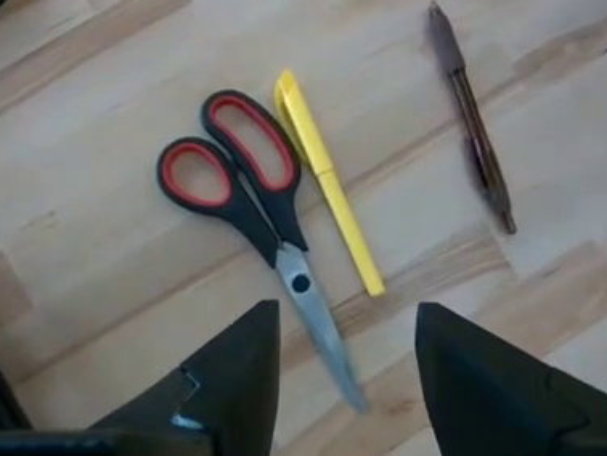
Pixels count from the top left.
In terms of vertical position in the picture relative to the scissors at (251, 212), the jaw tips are further down.
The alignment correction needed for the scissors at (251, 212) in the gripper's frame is 39 millimeters to the left and 33 millimeters down.
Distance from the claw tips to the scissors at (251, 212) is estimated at 186 millimeters.
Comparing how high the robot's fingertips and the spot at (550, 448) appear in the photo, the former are higher.
